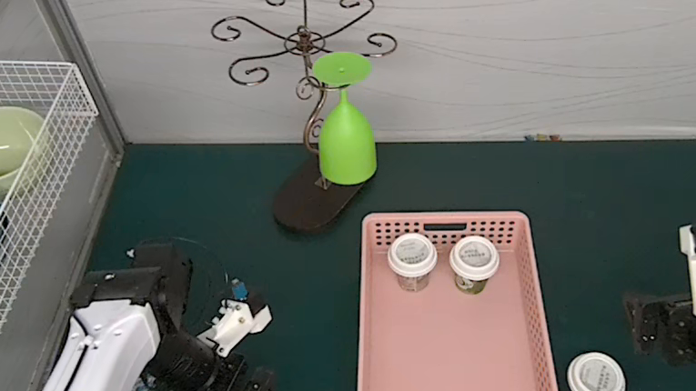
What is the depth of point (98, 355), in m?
0.523
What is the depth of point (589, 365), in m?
0.875
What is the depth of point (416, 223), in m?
1.029
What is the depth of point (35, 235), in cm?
69.9
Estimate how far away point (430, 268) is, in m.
0.978
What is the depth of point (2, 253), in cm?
63.8
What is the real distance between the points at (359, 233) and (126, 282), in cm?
44.4
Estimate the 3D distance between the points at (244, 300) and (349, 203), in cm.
38.0
